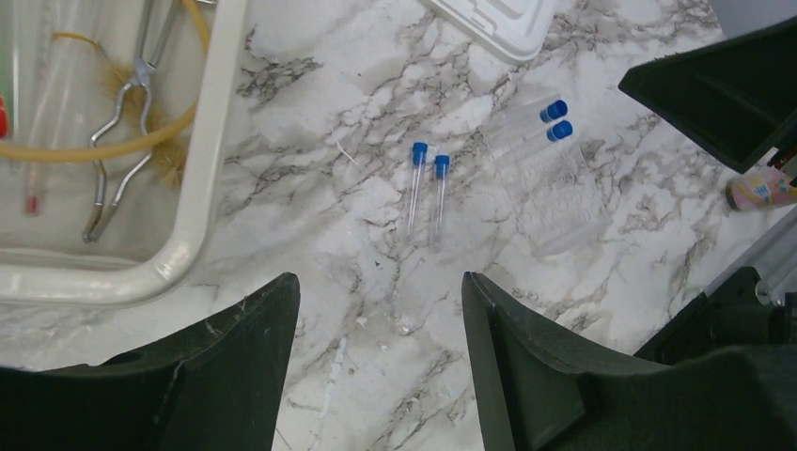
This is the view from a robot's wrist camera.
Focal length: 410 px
How far is it, along the gripper's heading, from the fingertips to the small round blue-ended vial seen at [560, 131]? A rough figure will do. Approx. 17cm.
What is the projected distance from the fingertips to the white lid along the approach direction? A rough figure will do. 33cm.
Horizontal alignment with the white lid requires moving which way, left or right? Pretty sure it's right.
